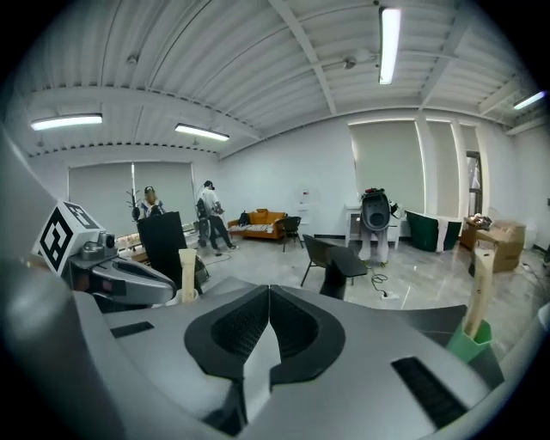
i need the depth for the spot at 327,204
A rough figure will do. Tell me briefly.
Its depth is about 2.8 m.
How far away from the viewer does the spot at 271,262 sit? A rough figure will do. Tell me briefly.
It's about 2.1 m away.
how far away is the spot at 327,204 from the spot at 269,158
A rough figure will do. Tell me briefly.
Best guess: 1.9 m.
